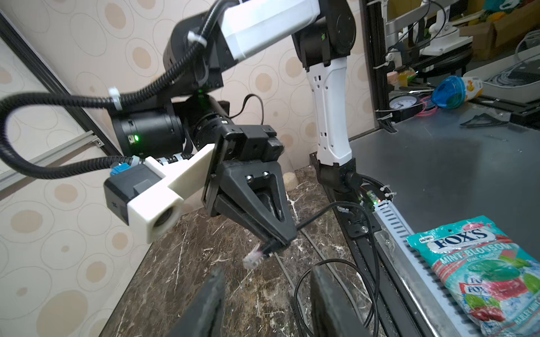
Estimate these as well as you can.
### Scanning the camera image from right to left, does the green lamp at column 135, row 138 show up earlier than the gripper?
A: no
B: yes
A

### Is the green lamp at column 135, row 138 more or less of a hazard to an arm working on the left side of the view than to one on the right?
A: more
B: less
A

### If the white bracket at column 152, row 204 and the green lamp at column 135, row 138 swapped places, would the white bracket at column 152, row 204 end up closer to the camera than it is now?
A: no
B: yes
A

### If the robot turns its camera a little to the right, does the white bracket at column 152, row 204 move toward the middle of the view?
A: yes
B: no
B

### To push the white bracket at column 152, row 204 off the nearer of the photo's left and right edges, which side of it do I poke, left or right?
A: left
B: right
B

